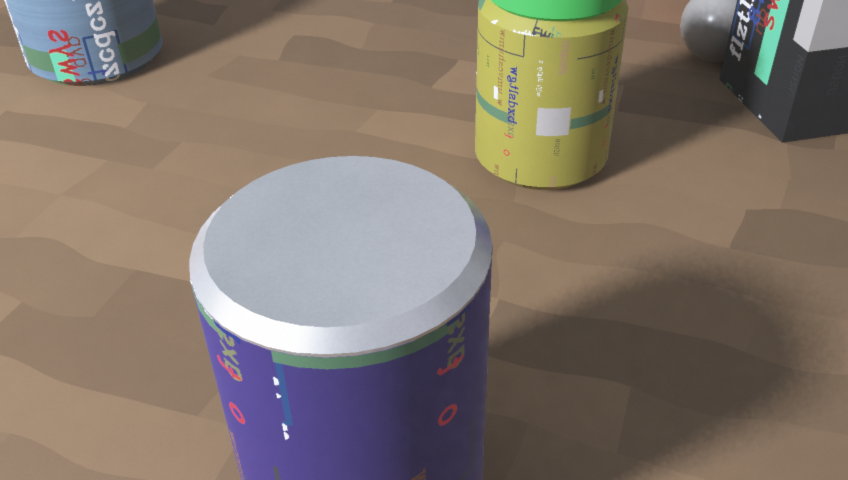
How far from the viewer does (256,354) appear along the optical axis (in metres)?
0.188

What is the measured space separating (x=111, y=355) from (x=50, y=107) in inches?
8.20

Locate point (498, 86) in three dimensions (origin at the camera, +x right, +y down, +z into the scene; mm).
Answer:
(33, -68, 377)

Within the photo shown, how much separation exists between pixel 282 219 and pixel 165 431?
0.414ft

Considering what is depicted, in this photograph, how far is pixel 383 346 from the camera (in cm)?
18.4

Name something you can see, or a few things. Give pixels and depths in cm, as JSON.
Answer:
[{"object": "ball", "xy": [707, 27], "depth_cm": 47.7}]

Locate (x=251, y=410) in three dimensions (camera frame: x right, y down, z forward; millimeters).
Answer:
(-41, 41, 205)

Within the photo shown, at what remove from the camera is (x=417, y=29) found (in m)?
0.544

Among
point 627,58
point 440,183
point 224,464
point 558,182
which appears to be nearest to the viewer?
point 440,183

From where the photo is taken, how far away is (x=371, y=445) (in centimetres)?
20.3

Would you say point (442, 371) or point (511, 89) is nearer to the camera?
point (442, 371)

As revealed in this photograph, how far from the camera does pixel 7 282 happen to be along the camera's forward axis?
362mm

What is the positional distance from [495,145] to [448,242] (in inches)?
7.86

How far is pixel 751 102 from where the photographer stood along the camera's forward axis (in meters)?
0.456

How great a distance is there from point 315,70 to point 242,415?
328 millimetres

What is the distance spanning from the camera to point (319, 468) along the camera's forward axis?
0.684 ft

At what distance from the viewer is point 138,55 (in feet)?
1.625

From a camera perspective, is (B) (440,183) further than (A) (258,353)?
Yes
